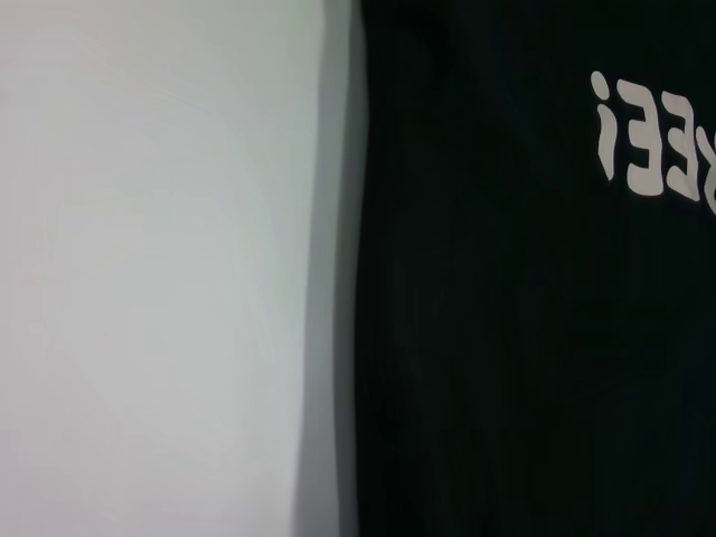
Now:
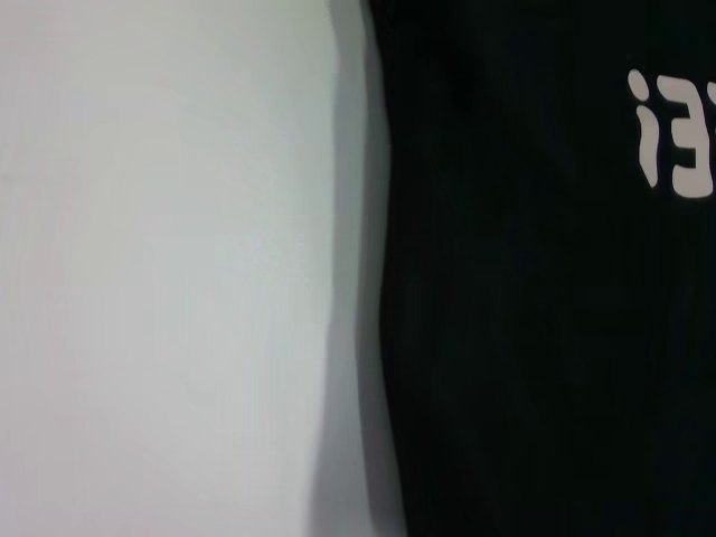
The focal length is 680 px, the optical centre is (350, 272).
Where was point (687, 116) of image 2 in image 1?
[643, 119]
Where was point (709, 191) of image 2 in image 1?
[660, 191]
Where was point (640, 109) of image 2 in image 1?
[600, 107]
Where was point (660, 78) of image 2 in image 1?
[620, 82]
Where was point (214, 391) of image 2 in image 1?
[195, 325]
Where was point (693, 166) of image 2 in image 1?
[646, 166]
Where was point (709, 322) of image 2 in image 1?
[655, 312]
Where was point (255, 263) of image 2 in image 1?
[240, 208]
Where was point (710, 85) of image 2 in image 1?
[665, 94]
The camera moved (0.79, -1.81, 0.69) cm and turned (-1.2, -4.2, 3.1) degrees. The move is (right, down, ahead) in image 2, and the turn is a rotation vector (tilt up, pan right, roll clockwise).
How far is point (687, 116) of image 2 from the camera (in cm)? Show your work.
Match in image 1: (643, 119)
Lens distortion: small
Corrected for the turn = (643, 119) rotated by (1.2, 4.2, -3.1) degrees = (696, 81)
Disparity in y = 81 − 116 = -35 px
Pixels from centre = 81 − 272 = -191 px
Depth = (focal length × move down − pixels from centre × move ahead) ÷ disparity = (680 × (-1.81) − (-191) × 0.69) ÷ (-35) = (-1230.8 − (-131.79)) ÷ (-35) = -1099.01 ÷ (-35) = 31.4 cm
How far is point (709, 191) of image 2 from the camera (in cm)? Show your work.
Match in image 1: (660, 191)
Lens distortion: small
Corrected for the turn = (660, 191) rotated by (1.2, 4.2, -3.1) degrees = (718, 154)
Disparity in y = 154 − 191 = -37 px
Pixels from centre = 154 − 272 = -118 px
Depth = (focal length × move down − pixels from centre × move ahead) ÷ disparity = (680 × (-1.81) − (-118) × 0.69) ÷ (-37) = (-1230.8 − (-81.42)) ÷ (-37) = -1149.38 ÷ (-37) = 31.1 cm
